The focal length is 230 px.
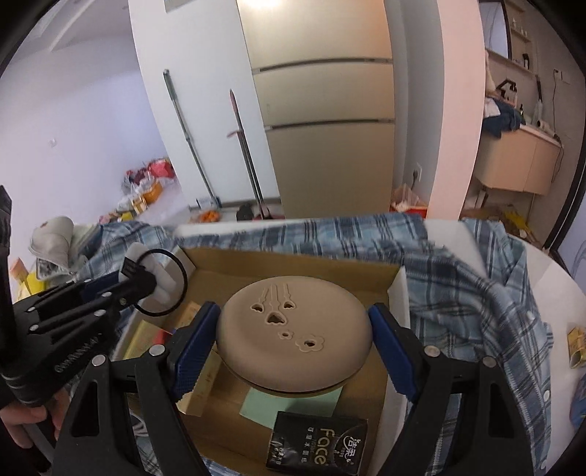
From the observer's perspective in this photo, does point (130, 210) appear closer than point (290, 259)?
No

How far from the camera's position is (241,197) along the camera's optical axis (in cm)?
170.2

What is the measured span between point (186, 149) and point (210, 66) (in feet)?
2.138

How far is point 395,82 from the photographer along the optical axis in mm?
970

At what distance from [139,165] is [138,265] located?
322.2 cm

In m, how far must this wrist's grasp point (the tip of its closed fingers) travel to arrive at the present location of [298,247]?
0.151

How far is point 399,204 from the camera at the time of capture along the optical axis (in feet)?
3.863

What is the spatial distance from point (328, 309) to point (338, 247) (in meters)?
0.158

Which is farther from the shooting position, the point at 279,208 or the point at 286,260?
the point at 279,208

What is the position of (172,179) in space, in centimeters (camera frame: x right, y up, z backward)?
(-154.7, 83.3, -253.3)

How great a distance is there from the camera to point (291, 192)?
102.6 cm

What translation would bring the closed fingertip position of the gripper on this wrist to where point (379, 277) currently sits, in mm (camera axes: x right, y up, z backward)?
(80, 6, -68)

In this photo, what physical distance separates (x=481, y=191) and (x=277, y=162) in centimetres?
154.7

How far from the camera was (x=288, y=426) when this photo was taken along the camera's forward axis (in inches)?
4.64

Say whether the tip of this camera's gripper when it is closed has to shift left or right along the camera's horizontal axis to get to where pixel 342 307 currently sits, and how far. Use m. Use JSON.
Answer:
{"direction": "right", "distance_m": 0.025}

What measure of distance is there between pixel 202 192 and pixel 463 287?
1830mm

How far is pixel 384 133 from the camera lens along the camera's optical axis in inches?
29.69

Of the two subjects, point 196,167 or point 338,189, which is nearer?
point 338,189

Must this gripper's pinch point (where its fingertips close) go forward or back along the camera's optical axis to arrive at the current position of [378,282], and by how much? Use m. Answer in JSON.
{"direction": "forward", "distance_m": 0.072}

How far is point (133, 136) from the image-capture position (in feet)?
7.258

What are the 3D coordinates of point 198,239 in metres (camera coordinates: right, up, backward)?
(-0.139, 0.007, -0.314)

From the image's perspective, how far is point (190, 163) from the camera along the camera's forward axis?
151.1 centimetres

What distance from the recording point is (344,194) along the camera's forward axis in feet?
3.247

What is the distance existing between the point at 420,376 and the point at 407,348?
1.4 cm

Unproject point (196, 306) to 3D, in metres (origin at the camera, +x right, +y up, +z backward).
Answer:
(-0.093, -0.061, -0.200)

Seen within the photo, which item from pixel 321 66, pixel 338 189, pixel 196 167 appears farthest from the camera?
pixel 196 167

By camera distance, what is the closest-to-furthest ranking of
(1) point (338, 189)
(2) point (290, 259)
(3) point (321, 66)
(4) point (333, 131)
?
1. (2) point (290, 259)
2. (3) point (321, 66)
3. (4) point (333, 131)
4. (1) point (338, 189)
